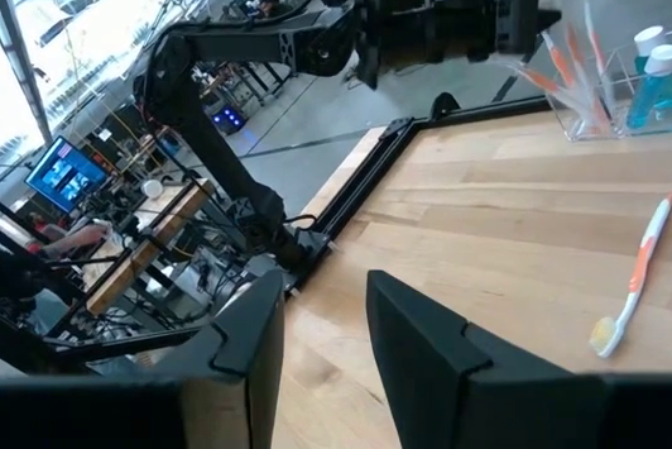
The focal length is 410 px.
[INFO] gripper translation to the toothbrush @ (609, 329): right by 259 millimeters, down by 154 millimeters, forward by 195 millimeters
